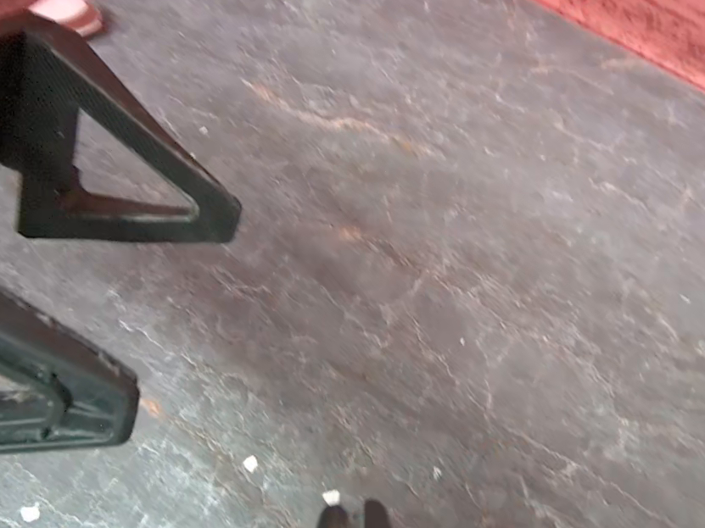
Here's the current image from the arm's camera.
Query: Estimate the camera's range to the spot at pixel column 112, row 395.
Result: 0.111m
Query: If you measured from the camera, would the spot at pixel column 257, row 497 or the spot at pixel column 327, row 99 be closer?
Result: the spot at pixel column 257, row 497
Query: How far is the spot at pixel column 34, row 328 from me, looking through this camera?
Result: 0.105m
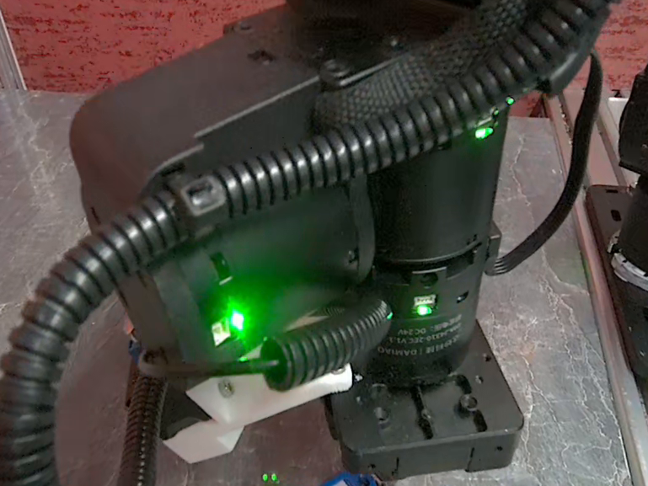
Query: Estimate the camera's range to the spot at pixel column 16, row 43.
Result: 0.780m
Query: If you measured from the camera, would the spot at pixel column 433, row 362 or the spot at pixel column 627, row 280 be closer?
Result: the spot at pixel column 433, row 362
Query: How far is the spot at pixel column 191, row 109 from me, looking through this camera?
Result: 0.113m
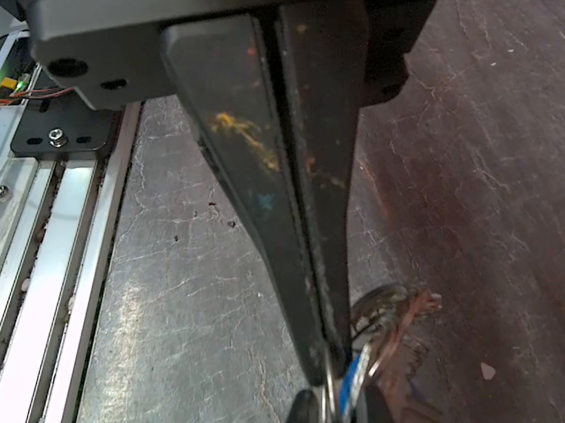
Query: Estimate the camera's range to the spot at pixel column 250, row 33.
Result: 0.096m
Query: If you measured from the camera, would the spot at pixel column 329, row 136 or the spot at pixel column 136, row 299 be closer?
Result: the spot at pixel column 329, row 136
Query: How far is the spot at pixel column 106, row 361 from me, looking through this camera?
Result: 0.289m
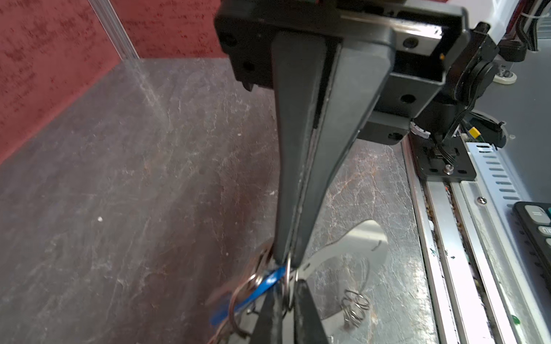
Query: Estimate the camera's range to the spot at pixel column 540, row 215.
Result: 0.257m
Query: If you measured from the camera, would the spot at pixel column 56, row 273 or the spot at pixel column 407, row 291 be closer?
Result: the spot at pixel column 407, row 291
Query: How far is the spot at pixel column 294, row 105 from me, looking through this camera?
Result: 0.089m
